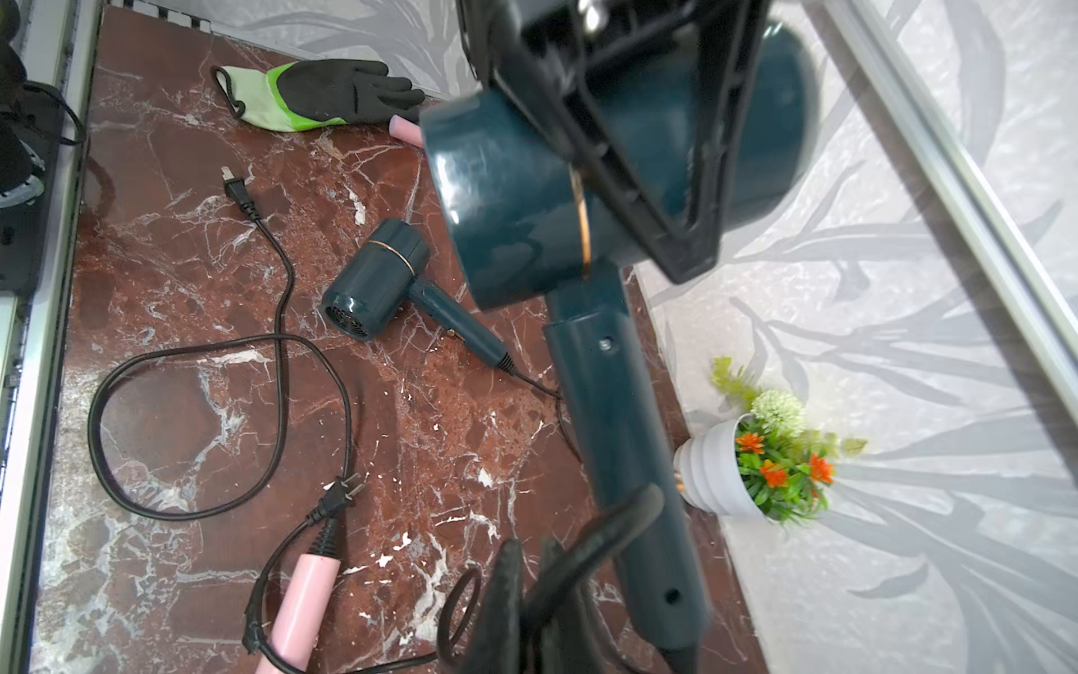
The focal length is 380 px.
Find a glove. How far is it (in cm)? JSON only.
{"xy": [309, 94], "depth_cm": 46.8}
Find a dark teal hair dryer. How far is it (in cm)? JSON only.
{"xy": [630, 139], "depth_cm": 10.4}
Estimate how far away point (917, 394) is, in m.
0.42
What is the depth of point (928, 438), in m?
0.42
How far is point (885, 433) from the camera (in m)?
0.45
